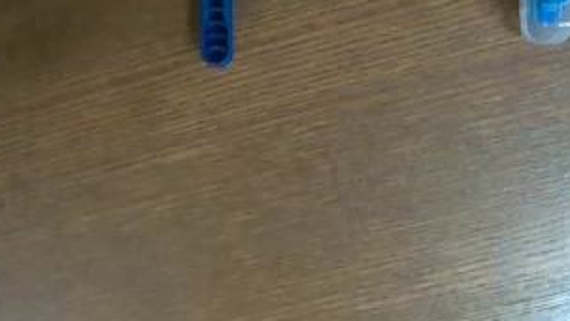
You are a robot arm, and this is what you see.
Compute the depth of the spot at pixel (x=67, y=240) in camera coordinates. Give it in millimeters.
About 245mm.

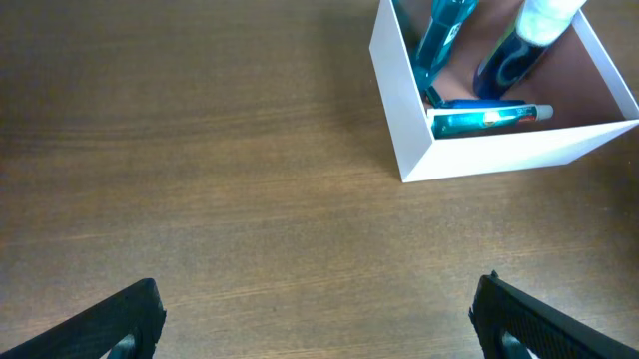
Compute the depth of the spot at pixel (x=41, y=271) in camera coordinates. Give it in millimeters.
About 303mm.

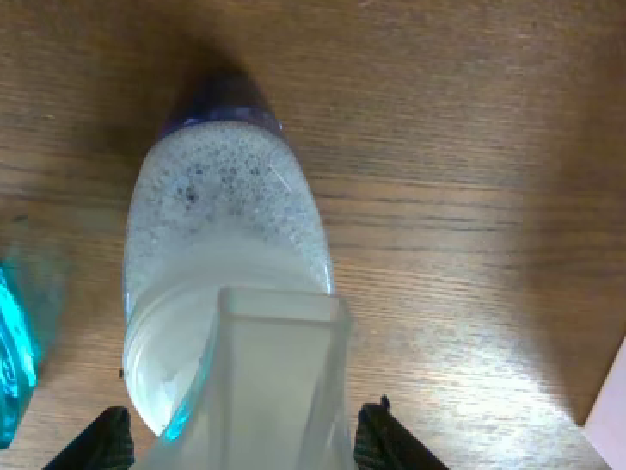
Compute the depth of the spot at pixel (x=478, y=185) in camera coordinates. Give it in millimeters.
About 230mm.

